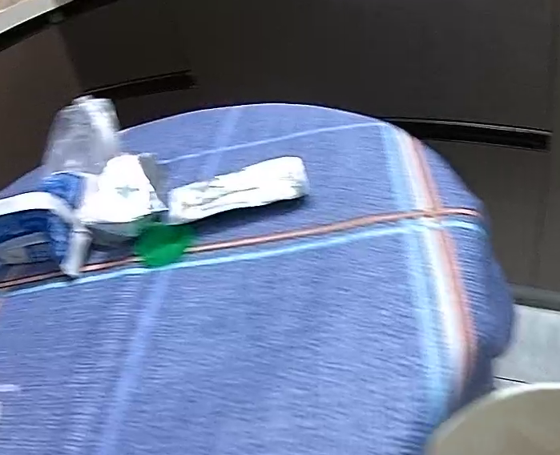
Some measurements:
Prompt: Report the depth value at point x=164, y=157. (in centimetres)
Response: 47.2 cm

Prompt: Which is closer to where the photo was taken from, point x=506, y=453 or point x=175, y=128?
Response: Point x=506, y=453

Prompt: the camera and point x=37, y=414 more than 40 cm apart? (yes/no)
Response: No

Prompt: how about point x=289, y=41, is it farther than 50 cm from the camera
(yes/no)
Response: Yes

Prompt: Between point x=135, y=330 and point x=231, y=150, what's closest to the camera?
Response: Point x=135, y=330

